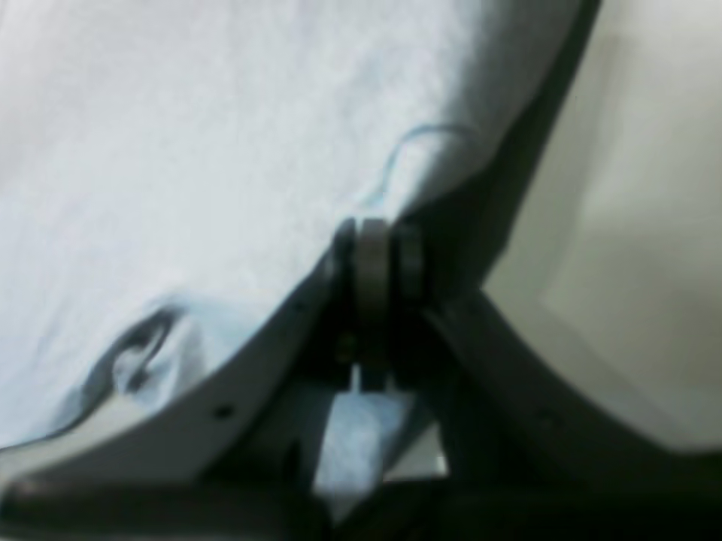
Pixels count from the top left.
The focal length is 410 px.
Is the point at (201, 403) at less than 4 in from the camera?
Yes.
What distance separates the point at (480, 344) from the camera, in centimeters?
7.3 cm.
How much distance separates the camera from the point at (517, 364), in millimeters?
68 mm.
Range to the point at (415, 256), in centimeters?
9.5 cm.
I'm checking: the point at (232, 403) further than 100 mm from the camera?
No.
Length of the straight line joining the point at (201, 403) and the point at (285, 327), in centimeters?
2.2 cm.
